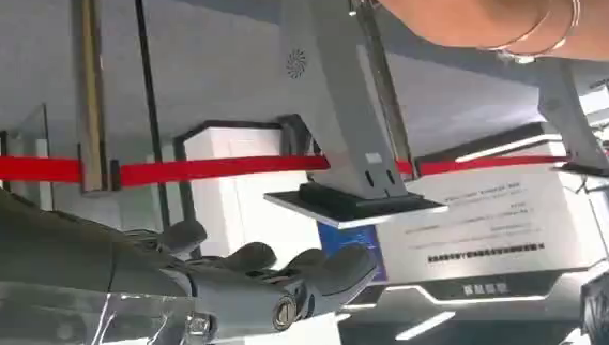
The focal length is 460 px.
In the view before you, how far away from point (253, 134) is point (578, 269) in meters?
5.341

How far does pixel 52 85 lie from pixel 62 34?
20.63 inches

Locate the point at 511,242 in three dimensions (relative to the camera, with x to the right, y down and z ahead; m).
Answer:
(3.039, 1.026, 7.221)

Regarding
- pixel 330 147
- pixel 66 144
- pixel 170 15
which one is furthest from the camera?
pixel 66 144

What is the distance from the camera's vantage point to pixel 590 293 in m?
4.292

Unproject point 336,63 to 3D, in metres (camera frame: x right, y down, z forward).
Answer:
(0.095, -0.334, 1.415)

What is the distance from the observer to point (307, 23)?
1403 mm

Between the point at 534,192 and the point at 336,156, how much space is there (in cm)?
649.4

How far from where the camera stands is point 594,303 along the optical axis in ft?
14.312

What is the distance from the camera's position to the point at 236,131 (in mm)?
3590

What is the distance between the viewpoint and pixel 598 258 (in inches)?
269.16

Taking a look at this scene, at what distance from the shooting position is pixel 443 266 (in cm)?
789.8

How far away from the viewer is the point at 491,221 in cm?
738.2

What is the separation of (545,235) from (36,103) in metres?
6.768

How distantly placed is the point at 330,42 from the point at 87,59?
0.757 m

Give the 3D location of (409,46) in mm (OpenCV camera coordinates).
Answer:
(653, -796, 2937)

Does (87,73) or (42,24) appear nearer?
(87,73)

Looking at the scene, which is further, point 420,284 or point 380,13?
point 420,284

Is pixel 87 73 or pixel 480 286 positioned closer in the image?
pixel 87 73

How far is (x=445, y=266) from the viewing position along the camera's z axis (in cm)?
786.1

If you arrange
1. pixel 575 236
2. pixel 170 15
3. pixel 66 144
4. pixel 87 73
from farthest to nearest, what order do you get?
pixel 575 236 → pixel 66 144 → pixel 170 15 → pixel 87 73

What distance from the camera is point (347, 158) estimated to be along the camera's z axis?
52.20 inches

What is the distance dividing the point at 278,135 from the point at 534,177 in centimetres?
470.1
